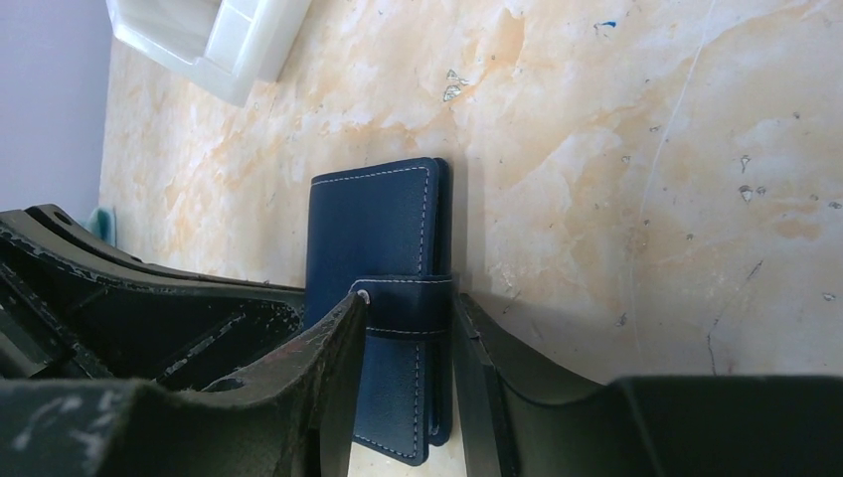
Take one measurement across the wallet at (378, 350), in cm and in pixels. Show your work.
Physical span ≈ 10.4 cm
Edge pixels: (377, 451), (381, 164)
Span in pixels = √((381 − 377)² + (451 − 164)²) = 287 px
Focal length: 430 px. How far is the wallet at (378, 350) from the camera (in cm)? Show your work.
Depth = focal length × physical span ÷ span in pixels = 430 × 10.4 ÷ 287 = 15.6 cm
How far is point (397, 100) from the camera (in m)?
0.185
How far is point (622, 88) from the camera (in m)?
0.120
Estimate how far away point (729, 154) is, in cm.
10.2
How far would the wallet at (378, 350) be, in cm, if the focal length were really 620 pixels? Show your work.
Depth = focal length × physical span ÷ span in pixels = 620 × 10.4 ÷ 287 = 22.5 cm
